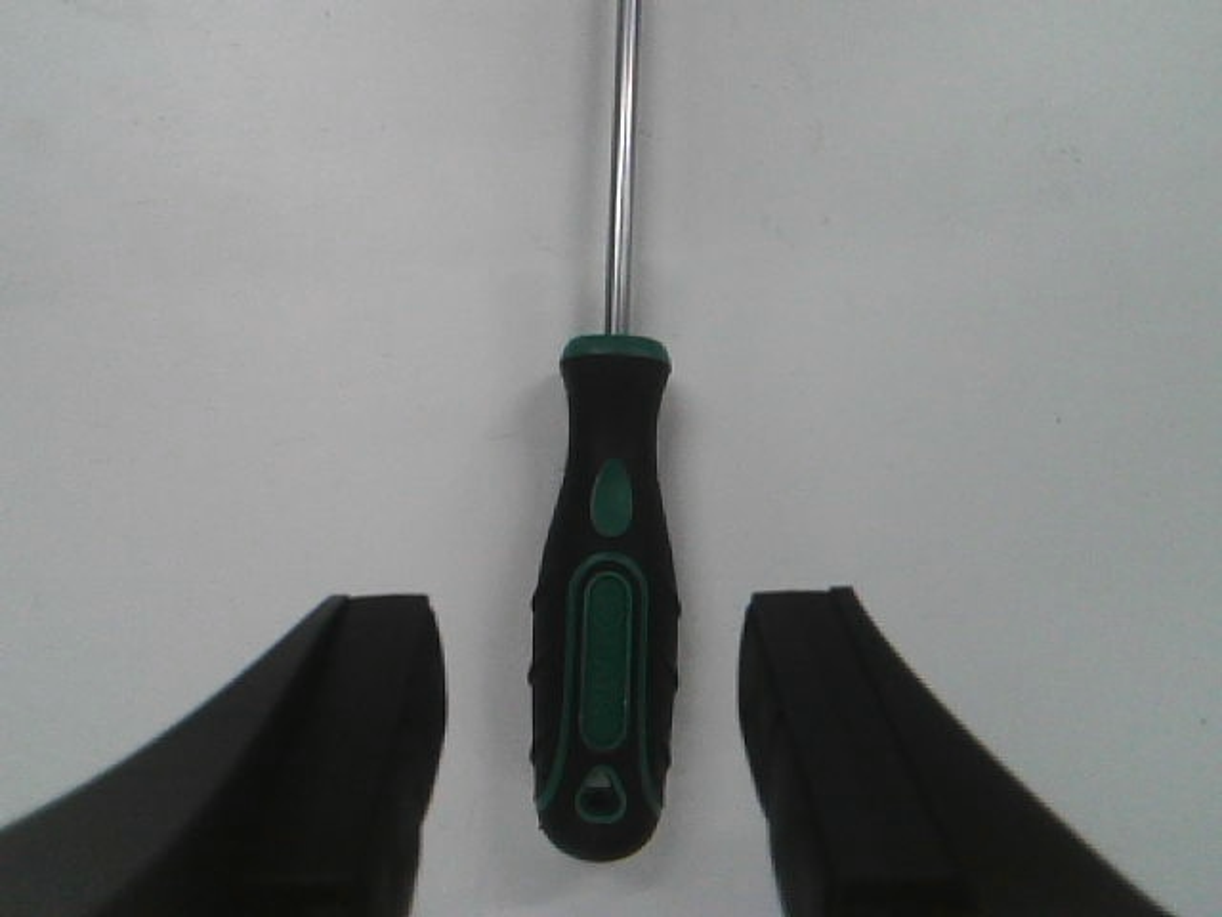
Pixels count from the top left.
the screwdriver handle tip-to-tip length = 110 mm
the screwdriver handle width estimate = 30 mm
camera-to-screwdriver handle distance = 193 mm
